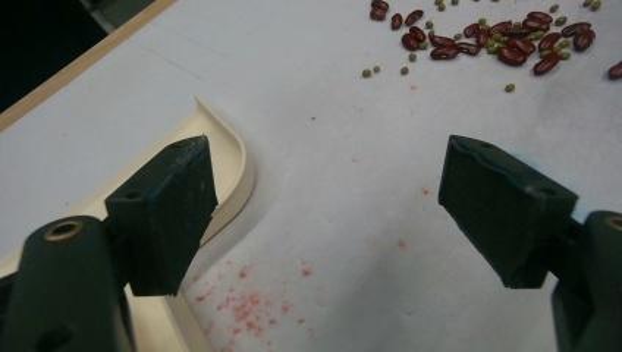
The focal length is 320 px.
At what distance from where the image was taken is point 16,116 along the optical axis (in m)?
0.355

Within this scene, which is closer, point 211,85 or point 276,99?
point 276,99

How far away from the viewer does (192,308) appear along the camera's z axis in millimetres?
154

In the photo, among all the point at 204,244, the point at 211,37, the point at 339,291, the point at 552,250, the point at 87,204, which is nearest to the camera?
the point at 552,250

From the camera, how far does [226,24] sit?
0.301m

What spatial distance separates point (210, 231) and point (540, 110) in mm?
180

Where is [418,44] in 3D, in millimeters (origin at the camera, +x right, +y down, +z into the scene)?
(70, -86, 208)

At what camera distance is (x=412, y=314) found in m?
0.128

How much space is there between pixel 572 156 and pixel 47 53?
1776 millimetres

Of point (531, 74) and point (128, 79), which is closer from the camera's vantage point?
point (531, 74)

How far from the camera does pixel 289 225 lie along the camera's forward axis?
16.5 centimetres

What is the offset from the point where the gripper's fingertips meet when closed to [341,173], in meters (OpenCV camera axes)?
(0.011, 0.003, 0.066)

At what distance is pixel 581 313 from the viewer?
63mm

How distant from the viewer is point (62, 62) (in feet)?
4.505

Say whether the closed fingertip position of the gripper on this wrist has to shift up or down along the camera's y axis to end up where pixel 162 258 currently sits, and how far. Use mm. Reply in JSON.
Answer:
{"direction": "down", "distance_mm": 24}

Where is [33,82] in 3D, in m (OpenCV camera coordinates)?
(-1.193, -0.401, 1.356)

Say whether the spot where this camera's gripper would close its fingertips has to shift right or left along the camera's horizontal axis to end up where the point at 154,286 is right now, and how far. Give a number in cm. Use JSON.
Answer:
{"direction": "left", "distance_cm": 4.3}

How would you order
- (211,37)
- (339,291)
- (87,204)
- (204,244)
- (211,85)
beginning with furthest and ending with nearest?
(211,37)
(211,85)
(87,204)
(204,244)
(339,291)

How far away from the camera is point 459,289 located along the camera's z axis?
0.419 feet

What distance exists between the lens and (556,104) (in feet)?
0.523

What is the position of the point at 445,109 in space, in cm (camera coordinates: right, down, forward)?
(7.5, -3.7, 17.7)

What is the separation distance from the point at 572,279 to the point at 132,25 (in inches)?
19.32

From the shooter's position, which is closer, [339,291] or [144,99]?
[339,291]

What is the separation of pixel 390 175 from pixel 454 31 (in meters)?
0.117

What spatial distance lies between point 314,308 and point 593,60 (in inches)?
7.55

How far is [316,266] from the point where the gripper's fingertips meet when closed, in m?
0.063

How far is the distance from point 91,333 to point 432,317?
0.117 m
